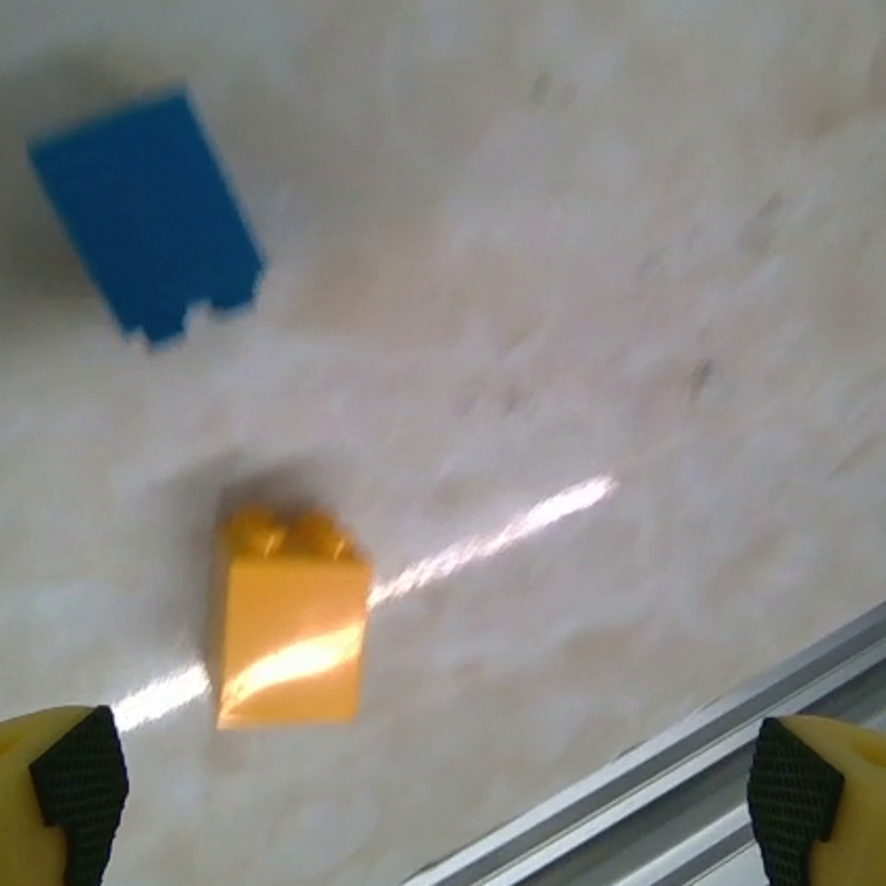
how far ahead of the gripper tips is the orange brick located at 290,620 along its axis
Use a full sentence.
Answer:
The forward distance from the fingertips along the gripper's pointing direction to the orange brick located at 290,620 is 75 millimeters.
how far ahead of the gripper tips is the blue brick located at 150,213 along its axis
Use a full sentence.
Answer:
The forward distance from the fingertips along the gripper's pointing direction to the blue brick located at 150,213 is 90 millimeters.
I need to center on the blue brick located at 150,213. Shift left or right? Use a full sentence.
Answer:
Measured against the claw, the blue brick located at 150,213 lies left.
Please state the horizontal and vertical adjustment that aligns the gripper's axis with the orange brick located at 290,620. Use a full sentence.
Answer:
The alignment correction needed for the orange brick located at 290,620 in the gripper's frame is 32 millimeters left and 39 millimeters down.
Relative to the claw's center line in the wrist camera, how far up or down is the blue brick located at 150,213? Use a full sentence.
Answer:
From the hand camera's perspective, the blue brick located at 150,213 is offset from the gripper centerline by 45 millimeters up.
